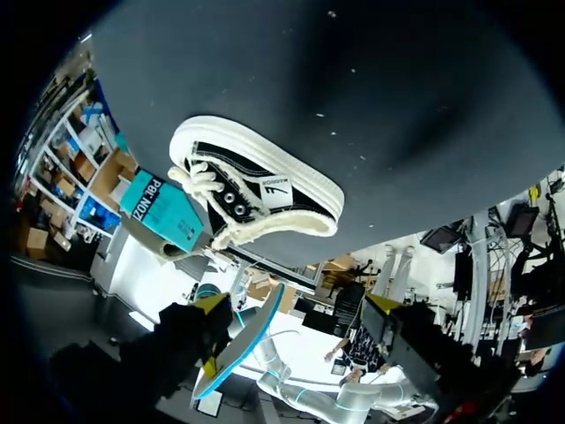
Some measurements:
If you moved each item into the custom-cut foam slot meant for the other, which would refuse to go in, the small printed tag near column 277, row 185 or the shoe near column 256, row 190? The shoe
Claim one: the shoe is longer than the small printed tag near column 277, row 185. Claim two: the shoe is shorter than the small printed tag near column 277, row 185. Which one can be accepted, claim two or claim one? Claim one
